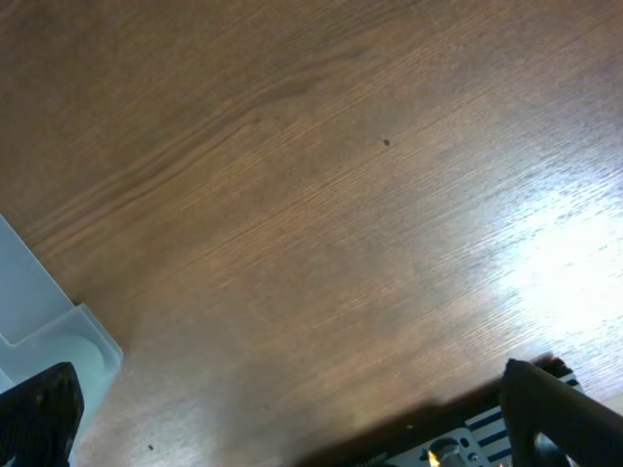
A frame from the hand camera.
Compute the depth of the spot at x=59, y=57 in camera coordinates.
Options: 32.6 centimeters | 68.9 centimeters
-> 32.6 centimeters
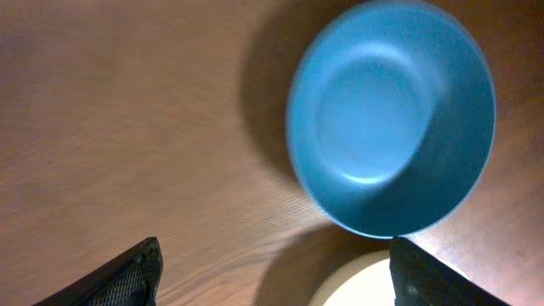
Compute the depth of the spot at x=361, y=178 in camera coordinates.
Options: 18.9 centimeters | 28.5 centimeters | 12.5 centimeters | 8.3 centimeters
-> 28.5 centimeters
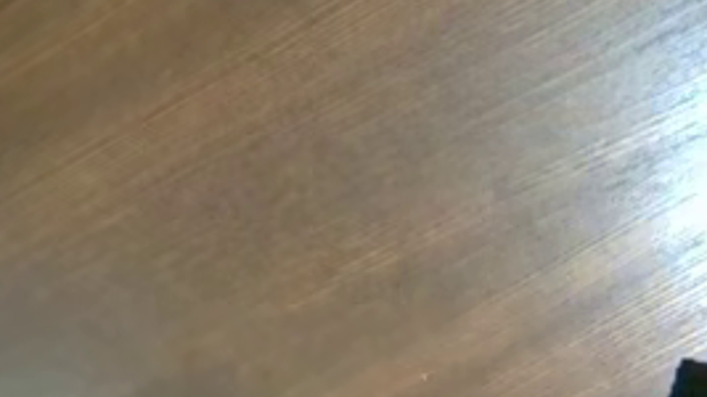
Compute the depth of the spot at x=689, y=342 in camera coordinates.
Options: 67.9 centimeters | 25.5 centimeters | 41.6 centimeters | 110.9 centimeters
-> 41.6 centimeters
